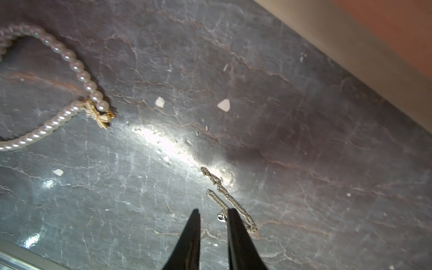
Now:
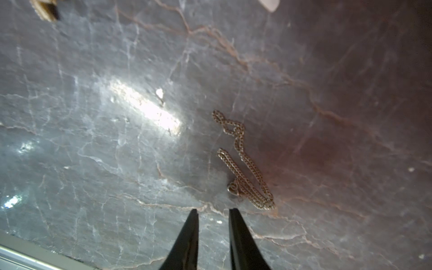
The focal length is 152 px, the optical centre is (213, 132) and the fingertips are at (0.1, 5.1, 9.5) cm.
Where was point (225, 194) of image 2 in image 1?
[216, 222]
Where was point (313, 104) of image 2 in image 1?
[264, 157]
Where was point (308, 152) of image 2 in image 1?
[269, 188]
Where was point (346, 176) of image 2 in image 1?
[302, 202]
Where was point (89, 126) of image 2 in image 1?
[123, 181]
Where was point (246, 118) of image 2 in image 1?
[222, 169]
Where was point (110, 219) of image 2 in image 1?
[135, 247]
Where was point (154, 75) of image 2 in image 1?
[162, 149]
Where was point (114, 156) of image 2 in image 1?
[138, 200]
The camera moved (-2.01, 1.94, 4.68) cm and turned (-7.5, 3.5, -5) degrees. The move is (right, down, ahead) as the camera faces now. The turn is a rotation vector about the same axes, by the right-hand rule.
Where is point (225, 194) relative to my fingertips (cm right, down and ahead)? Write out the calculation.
Same point in image 1: (216, 222)
Lens distortion: small
With the camera's turn undone = (216, 222) rotated by (7.5, -3.5, 5) degrees = (200, 197)
Shift in x = 200 - 225 = -25 px
Pixels from centre = 200 - 213 = -13 px
Depth = (focal length * move right - pixels from centre * move ahead) / shift = (152 * (-2.01) - (-13) * 4.68) / (-25) = (-305.52 - (-60.84)) / (-25) = -244.68 / (-25) = 9.8 cm
Right of the camera: about 0.8 cm
Down from the camera: about 3.8 cm
From the fingertips = (right, down, depth) - fingertips = (0.8, 3.8, 9.8) - (0.1, 5.1, 9.5) = (0.7, -1.3, 0.3) cm
Is that point where the fingertips would close? maybe
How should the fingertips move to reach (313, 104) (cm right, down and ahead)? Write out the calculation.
Same point in image 1: (264, 157)
Lens distortion: small
With the camera's turn undone = (264, 157) rotated by (7.5, -3.5, 5) degrees = (252, 140)
Shift in x = 252 - 313 = -61 px
Pixels from centre = 252 - 213 = 39 px
Depth = (focal length * move right - pixels from centre * move ahead) / shift = (152 * (-2.01) - 39 * 4.68) / (-61) = (-305.52 - 182.52) / (-61) = -488.04 / (-61) = 8.0 cm
Right of the camera = (x - centre x) * depth / focal length = (313 - 213) * 8.0 / 152 = 5.3 cm
Down from the camera = (y - centre y) * depth / focal length = (104 - 132) * 8.0 / 152 = -1.5 cm
From the fingertips = (right, down, depth) - fingertips = (5.3, -1.5, 8.0) - (0.1, 5.1, 9.5) = (5.2, -6.6, -1.5) cm
Is that point where the fingertips would close? no
